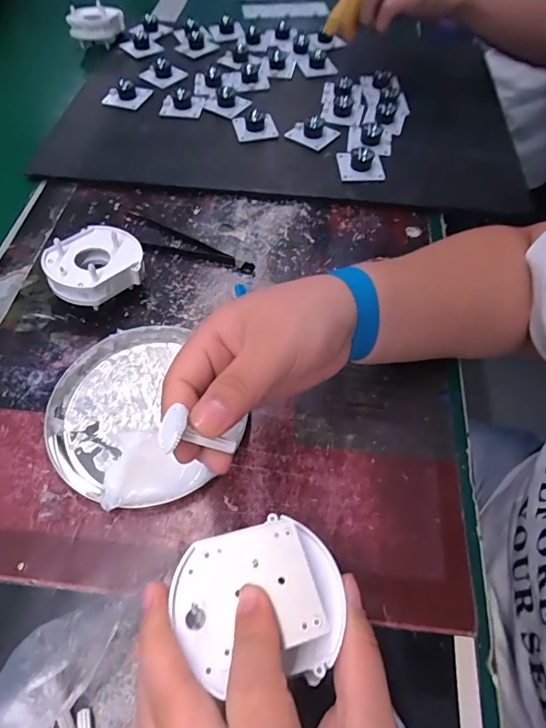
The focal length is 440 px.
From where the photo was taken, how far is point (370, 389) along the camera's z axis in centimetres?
31.9

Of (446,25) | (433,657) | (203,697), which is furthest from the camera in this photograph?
(446,25)

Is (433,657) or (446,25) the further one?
(446,25)

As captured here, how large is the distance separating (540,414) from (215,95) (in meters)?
0.61

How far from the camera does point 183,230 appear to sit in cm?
39.7

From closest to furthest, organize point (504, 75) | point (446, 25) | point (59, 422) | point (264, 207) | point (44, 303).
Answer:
point (59, 422) < point (44, 303) < point (264, 207) < point (446, 25) < point (504, 75)

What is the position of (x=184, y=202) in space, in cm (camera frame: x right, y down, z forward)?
(-8.4, -15.4, 42.1)

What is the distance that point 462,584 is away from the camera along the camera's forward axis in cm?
25.3

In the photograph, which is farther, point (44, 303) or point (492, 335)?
point (44, 303)

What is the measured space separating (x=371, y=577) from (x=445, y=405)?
12.7 cm

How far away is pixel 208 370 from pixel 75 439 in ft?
0.47

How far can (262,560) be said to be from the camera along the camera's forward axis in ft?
0.58

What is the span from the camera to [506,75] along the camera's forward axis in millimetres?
710

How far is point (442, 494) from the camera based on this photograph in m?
0.28

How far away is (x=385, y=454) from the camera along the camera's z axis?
0.29 metres

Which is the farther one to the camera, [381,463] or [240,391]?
[381,463]

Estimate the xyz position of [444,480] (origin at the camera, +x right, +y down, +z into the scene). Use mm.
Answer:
(109, 74, 282)

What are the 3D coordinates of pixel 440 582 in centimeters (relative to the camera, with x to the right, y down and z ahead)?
(9.6, 12.5, 25.3)

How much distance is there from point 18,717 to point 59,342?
0.23 meters

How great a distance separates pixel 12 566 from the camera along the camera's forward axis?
0.25 metres

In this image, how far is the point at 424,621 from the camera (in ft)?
0.79

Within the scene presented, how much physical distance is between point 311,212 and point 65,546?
332mm

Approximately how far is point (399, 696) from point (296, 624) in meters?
0.11
